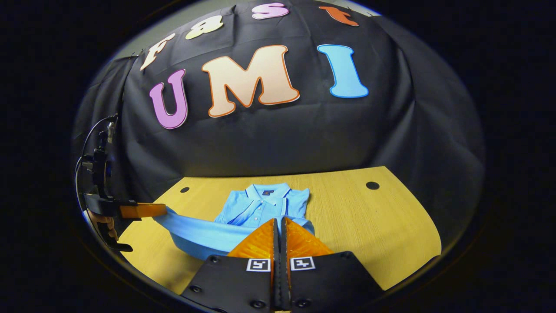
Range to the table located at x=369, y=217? 29.6 centimeters.
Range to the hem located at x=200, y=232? 14.1 centimeters.
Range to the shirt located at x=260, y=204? 43.4 centimeters.
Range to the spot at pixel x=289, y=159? 56.3 centimeters.
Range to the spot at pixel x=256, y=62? 39.5 centimeters.
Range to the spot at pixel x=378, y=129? 47.7 centimeters.
